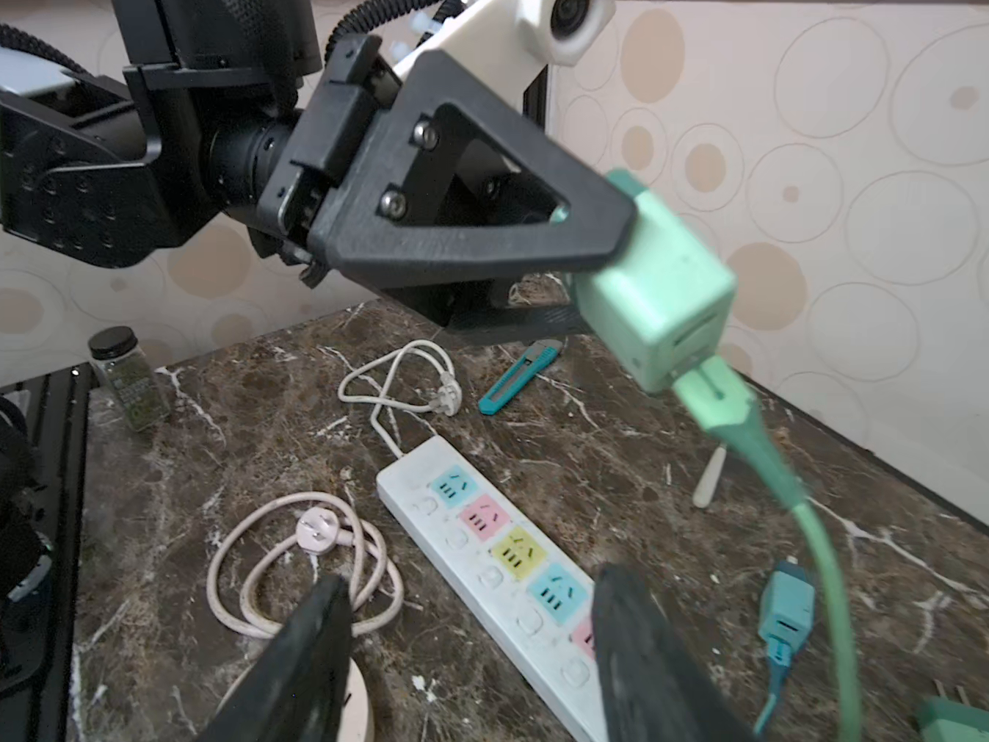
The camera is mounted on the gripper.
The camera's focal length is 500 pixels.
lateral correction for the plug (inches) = right: 1.7
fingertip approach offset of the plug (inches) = 1.6
